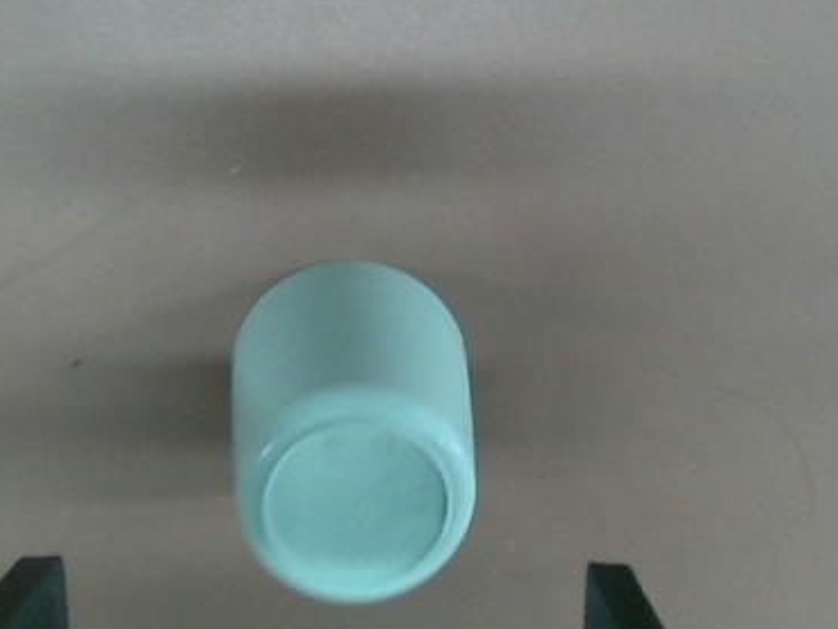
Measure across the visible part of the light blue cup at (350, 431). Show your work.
Actual span ~ 5.7 cm
Edge pixels: (235, 438), (470, 424)
Span in the image = sqrt((470 - 235)**2 + (438 - 424)**2) = 235 px
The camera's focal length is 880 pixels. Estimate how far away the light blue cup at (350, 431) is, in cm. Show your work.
Depth = focal length * actual span / span in the image = 880 * 5.7 / 235 = 21.3 cm
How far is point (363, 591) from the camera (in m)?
0.210
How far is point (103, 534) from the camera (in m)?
0.290
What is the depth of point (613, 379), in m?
0.289
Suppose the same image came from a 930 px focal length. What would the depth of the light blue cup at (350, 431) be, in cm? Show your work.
Depth = focal length * actual span / span in the image = 930 * 5.7 / 235 = 22.6 cm
